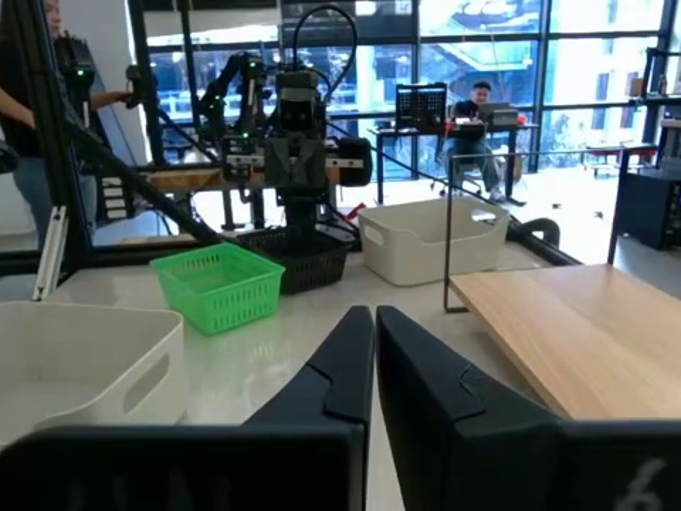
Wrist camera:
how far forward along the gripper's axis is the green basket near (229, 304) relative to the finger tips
372 mm more.

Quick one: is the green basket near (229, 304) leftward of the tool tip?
Yes

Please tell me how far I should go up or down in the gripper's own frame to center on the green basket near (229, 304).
You'd move 174 mm down.

